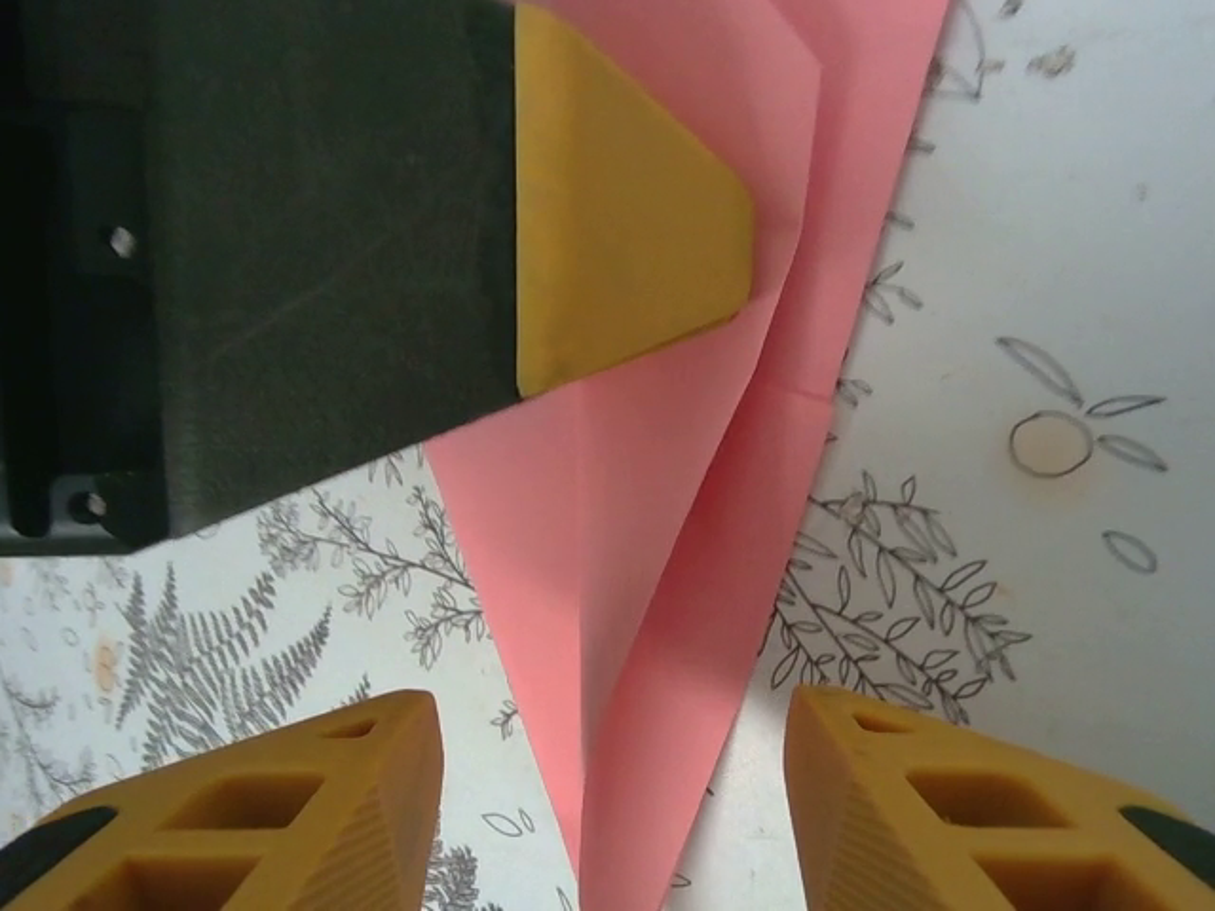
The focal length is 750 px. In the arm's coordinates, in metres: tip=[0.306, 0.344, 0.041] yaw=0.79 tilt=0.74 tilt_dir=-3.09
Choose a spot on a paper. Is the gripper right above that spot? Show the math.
Paper: at (627, 507)
Spot straight below the gripper: (702, 681)
Error right in the image ≈ -0.011 m
Error up in the image ≈ 0.026 m
Image right, in the arm's axes = (cos(yaw), sin(yaw)) = (cos(0.79), sin(0.79)) = (0.704, 0.710)
Image up, in the arm's axes = (-sin(yaw), cos(yaw)) = (-0.710, 0.704)
Move = error right · image right + error up · image up = -0.011 · (0.704, 0.710) + 0.026 · (-0.710, 0.704) = (-0.026, 0.010) m
Goal = tip + move = (0.306, 0.344) + (-0.026, 0.010) = (0.280, 0.354) m
Distance to move = √((-0.026)² + 0.010²) = 0.028 m
Lined up (within 0.02 m)? 0.028 ≥ 0.02, so no
